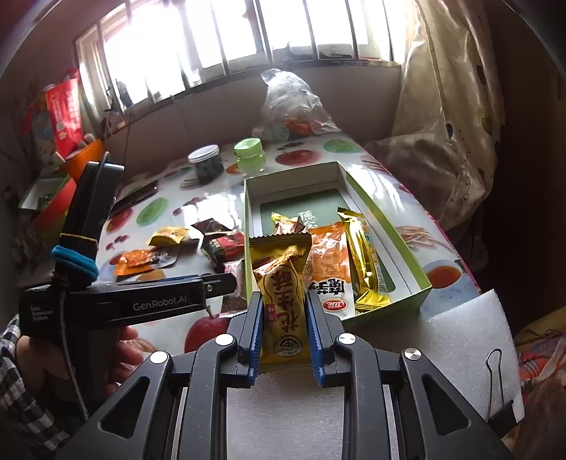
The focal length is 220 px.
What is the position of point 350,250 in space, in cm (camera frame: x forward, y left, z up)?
(21.8, -7.0, -1.0)

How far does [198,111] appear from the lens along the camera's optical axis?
0.576 metres

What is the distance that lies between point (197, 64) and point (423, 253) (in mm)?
789

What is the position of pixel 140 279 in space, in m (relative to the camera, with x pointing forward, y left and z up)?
(0.257, 0.200, -0.054)

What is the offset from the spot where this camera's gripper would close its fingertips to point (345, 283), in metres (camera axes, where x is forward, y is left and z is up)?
(0.062, -0.057, -0.002)

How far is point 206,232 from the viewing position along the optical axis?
0.269 meters

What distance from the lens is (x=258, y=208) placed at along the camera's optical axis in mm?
313

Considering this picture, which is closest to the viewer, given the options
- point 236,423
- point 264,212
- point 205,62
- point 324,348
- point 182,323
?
point 324,348

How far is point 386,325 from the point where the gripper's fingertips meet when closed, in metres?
0.098

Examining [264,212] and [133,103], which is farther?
[133,103]

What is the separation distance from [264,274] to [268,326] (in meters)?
0.027

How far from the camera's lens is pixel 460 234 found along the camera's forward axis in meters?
0.506

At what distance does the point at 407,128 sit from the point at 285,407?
77.4 cm

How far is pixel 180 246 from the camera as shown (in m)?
0.289

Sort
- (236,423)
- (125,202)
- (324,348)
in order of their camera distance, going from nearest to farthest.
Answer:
(324,348)
(236,423)
(125,202)

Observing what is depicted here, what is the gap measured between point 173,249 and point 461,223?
66.6cm

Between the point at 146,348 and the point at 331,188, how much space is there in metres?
0.327

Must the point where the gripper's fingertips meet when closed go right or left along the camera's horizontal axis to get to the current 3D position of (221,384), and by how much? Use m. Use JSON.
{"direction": "left", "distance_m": 0.021}

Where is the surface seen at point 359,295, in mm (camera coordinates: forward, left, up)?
(181, -69, -49)

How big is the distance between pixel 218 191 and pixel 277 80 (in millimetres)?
323

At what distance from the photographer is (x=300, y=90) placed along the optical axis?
427 millimetres

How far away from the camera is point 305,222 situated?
273mm

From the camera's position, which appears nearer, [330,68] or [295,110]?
[295,110]

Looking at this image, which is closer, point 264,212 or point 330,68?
point 264,212

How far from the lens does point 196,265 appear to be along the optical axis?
0.258 m

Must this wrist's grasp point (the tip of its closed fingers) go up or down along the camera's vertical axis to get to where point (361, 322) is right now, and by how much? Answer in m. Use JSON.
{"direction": "down", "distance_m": 0.025}

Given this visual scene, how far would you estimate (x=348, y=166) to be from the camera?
1.213 ft
